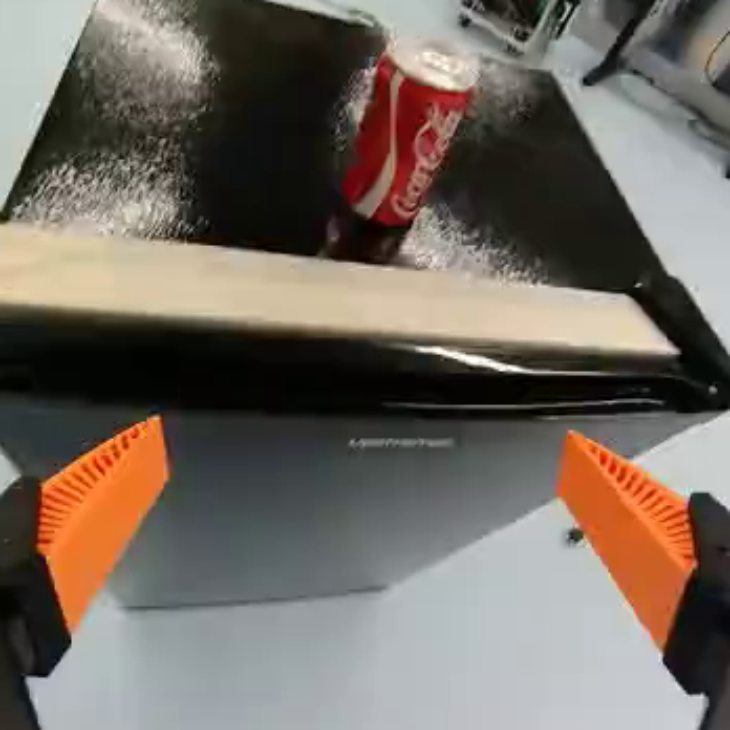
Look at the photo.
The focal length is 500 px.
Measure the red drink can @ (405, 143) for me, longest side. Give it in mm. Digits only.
134
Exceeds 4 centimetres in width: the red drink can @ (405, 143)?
yes
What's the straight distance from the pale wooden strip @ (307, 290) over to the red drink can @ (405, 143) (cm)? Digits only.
10.6
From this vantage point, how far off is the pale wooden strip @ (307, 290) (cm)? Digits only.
30.8
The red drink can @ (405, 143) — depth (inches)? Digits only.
11.8
